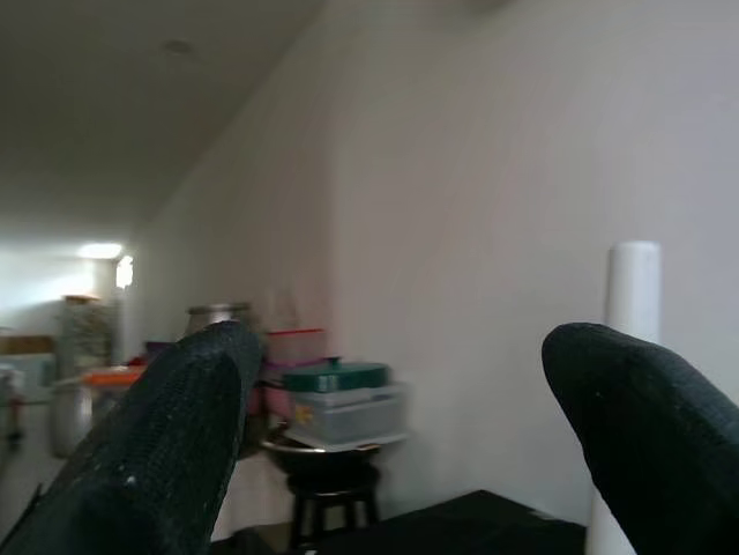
pixel (704, 59) observed depth	79 centimetres
foreground pick, pixel (617, 471) vs pixel (695, 192)	pixel (617, 471)
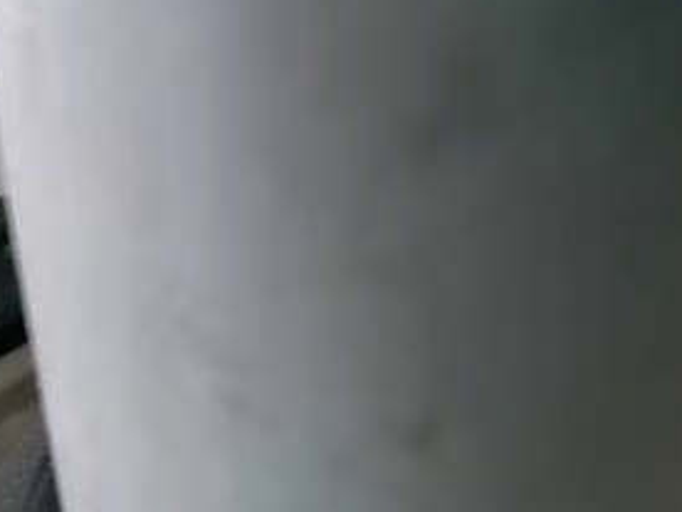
the thick white table leg at (495, 206) observed depth	5 centimetres
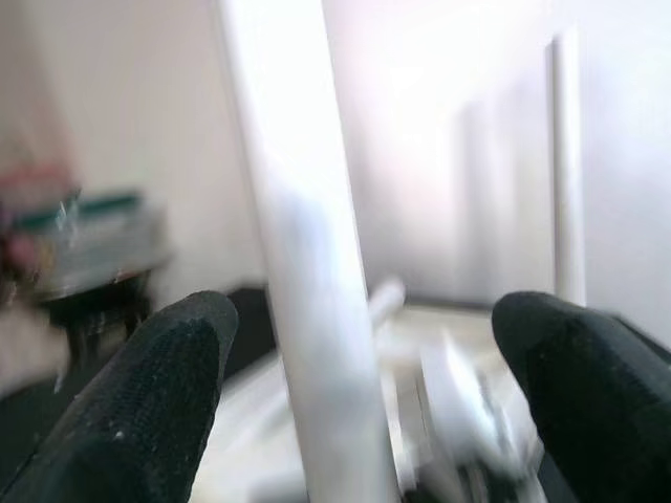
pixel (642, 368) observed depth	6 centimetres
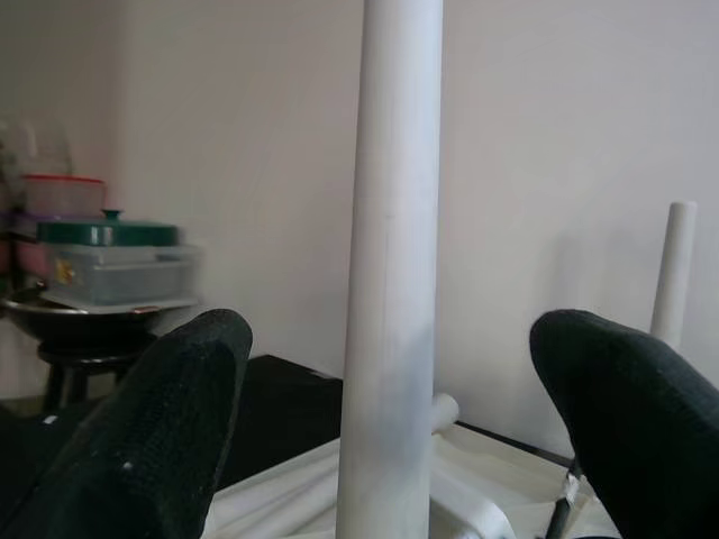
pixel (66, 345) observed depth	89 centimetres
